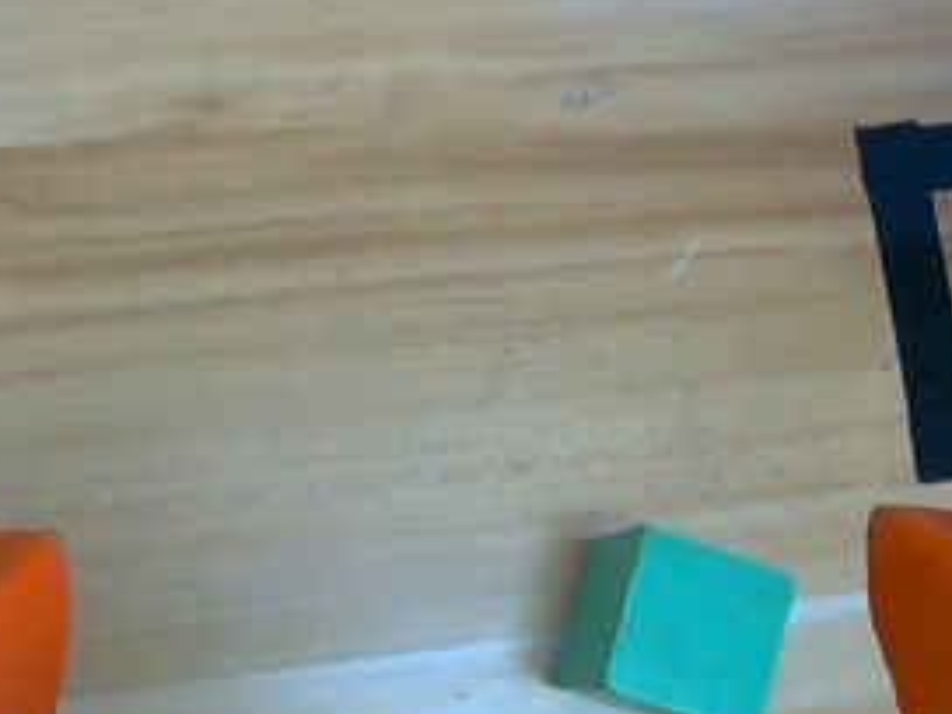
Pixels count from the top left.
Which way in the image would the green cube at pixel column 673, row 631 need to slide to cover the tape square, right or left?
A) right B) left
A

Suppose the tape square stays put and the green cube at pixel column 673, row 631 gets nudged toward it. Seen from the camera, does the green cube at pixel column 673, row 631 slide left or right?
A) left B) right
B

